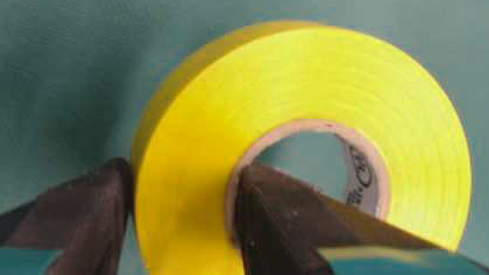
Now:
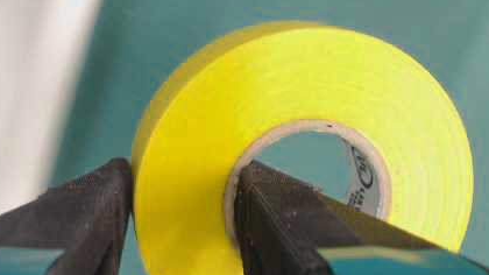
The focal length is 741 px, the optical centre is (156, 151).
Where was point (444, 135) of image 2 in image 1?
moved
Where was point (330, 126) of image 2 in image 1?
moved
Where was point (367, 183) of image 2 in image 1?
moved
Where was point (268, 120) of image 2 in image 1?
moved
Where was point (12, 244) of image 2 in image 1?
on the gripper
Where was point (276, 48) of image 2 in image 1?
moved
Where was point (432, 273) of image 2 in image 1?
on the gripper
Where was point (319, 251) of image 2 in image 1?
on the gripper
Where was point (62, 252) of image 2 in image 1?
on the gripper
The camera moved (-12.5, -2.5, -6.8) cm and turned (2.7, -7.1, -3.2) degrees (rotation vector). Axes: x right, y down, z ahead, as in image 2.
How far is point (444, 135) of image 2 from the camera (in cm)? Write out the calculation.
Same point in image 1: it moved, so can't triangulate
Depth ~ 14.2 cm
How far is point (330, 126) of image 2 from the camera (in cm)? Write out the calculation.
Same point in image 1: it moved, so can't triangulate
Depth ~ 14.1 cm
